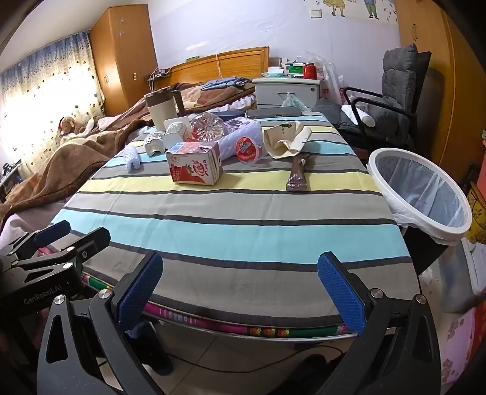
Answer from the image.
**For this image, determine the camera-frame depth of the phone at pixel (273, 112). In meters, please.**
The depth is 0.487 meters.

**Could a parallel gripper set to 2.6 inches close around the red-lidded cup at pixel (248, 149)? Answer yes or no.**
yes

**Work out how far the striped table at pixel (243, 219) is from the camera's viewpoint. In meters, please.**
0.197 meters from the camera.

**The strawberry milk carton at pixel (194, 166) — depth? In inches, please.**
Estimated at 9.5 inches.

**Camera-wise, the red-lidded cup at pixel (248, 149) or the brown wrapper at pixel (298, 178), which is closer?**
the brown wrapper

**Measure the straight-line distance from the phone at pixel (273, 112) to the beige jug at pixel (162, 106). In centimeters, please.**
Looks like 32.1 centimeters.

